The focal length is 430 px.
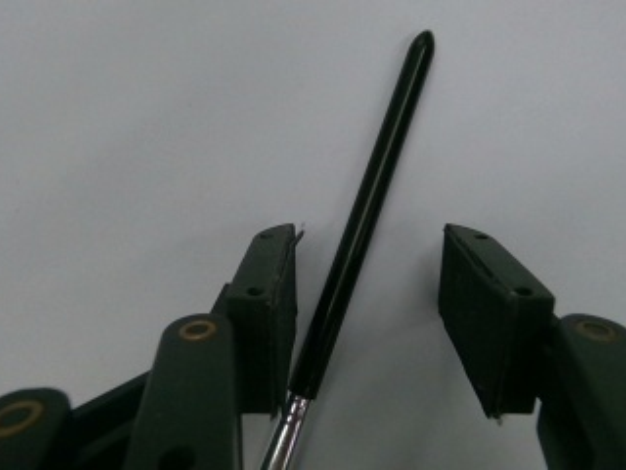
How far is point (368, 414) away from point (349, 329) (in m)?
0.02

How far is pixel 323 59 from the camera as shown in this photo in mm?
121

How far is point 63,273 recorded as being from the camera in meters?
0.11

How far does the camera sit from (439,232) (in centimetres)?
11.2

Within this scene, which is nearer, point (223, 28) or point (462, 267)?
point (462, 267)

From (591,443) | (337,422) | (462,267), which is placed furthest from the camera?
(337,422)

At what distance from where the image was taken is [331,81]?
12.0 cm

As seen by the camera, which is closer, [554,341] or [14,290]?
[554,341]

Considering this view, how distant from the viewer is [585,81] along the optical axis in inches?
4.61

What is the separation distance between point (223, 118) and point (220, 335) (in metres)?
0.07

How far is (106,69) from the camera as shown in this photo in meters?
0.12

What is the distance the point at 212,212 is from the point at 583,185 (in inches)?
3.97

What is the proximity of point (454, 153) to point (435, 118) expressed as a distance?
0.037 feet

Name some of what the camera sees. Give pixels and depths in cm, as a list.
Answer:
- black brush [370, 196]: 11.1 cm

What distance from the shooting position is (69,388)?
4.31 inches

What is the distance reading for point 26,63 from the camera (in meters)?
0.12

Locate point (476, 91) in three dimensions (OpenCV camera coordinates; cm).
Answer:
(4.6, -4.1, 11.8)

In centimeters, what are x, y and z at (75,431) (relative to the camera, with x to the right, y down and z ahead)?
(-3.2, 2.7, 5.8)
